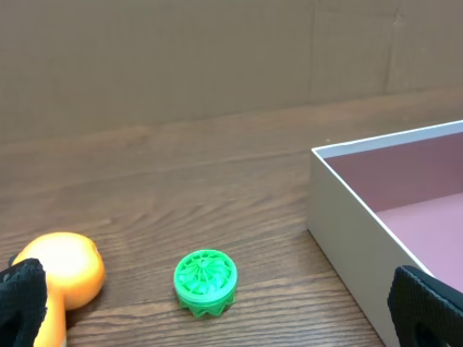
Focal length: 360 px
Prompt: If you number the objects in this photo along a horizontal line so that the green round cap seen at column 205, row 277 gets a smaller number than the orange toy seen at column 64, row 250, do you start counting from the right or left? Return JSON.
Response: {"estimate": "right"}

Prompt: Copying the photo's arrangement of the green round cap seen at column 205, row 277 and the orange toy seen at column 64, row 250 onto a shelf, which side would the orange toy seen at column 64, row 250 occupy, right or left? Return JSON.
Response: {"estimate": "left"}

